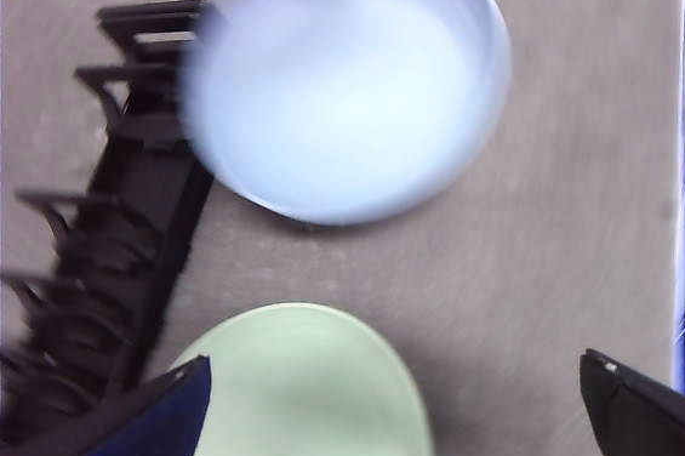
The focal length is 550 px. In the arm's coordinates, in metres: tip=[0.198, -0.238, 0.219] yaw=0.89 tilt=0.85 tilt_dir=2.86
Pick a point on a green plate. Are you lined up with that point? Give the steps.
Green plate: pixel (302, 437)
Where the gripper would land if it went straight down: (550, 444)
Gap right in the picture ≈ -0.155 m
Gap up in the picture ≈ 0.010 m
Picture right, in the arm's axes = (cos(yaw), sin(yaw)) = (cos(0.89), sin(0.89)) = (0.629, 0.777)
Picture up, in the arm's axes = (-sin(yaw), cos(yaw)) = (-0.777, 0.629)
Move = gap right × picture right + gap up × picture up = -0.155 × (0.629, 0.777) + 0.010 × (-0.777, 0.629) = (-0.105, -0.114) m
Target = tip + move = (0.198, -0.238) + (-0.105, -0.114) = (0.093, -0.352) m
Distance to move = √((-0.105)² + (-0.114)²) = 0.155 m
Lined up (within 0.02 m)? 0.155 ≥ 0.02, so no
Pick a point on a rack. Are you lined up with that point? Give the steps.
Rack: pixel (103, 235)
Where the gripper would land if it went straight down: (550, 444)
Gap right in the picture ≈ -0.323 m
Gap up in the picture ≈ 0.168 m
Picture right, in the arm's axes = (cos(yaw), sin(yaw)) = (cos(0.89), sin(0.89)) = (0.629, 0.777)
Picture up, in the arm's axes = (-sin(yaw), cos(yaw)) = (-0.777, 0.629)
Move = gap right × picture right + gap up × picture up = -0.323 × (0.629, 0.777) + 0.168 × (-0.777, 0.629) = (-0.334, -0.145) m
Target = tip + move = (0.198, -0.238) + (-0.334, -0.145) = (-0.136, -0.383) m
Distance to move = √((-0.334)² + (-0.145)²) = 0.364 m
Lined up (within 0.02 m)? 0.364 ≥ 0.02, so no
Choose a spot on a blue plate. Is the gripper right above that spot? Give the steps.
Blue plate: pixel (346, 89)
Where the gripper would land if it went straight down: (550, 444)
Gap right in the picture ≈ -0.123 m
Gap up in the picture ≈ 0.270 m
Picture right, in the arm's axes = (cos(yaw), sin(yaw)) = (cos(0.89), sin(0.89)) = (0.629, 0.777)
Picture up, in the arm's axes = (-sin(yaw), cos(yaw)) = (-0.777, 0.629)
Move = gap right × picture right + gap up × picture up = -0.123 × (0.629, 0.777) + 0.270 × (-0.777, 0.629) = (-0.287, 0.074) m
Target = tip + move = (0.198, -0.238) + (-0.287, 0.074) = (-0.089, -0.164) m
Distance to move = √((-0.287)² + 0.074²) = 0.296 m
Lined up (within 0.02 m)? 0.296 ≥ 0.02, so no
